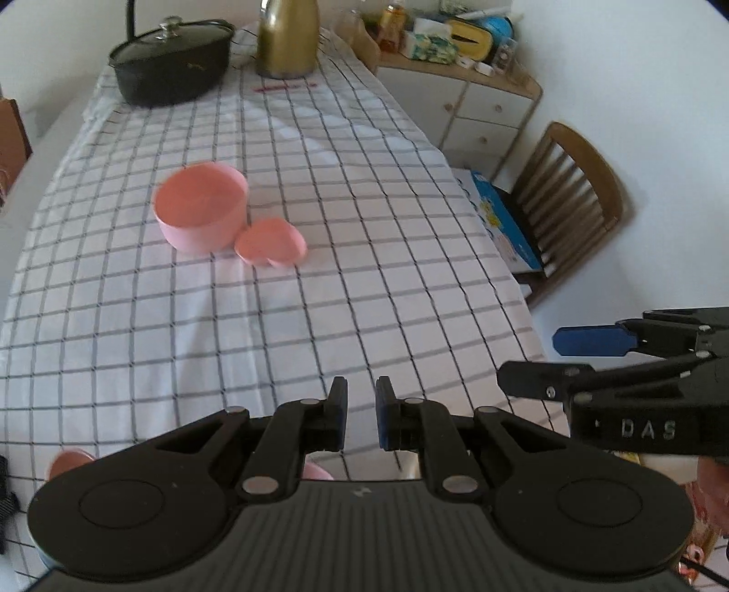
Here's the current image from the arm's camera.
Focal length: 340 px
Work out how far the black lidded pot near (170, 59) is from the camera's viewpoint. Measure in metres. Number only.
0.413
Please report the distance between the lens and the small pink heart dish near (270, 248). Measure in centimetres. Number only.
36.2
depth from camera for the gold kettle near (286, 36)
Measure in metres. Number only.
0.538
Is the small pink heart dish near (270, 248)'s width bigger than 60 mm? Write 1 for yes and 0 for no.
1
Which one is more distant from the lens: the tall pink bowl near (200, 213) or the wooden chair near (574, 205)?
wooden chair
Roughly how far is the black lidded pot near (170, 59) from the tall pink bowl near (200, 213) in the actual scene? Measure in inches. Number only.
13.6
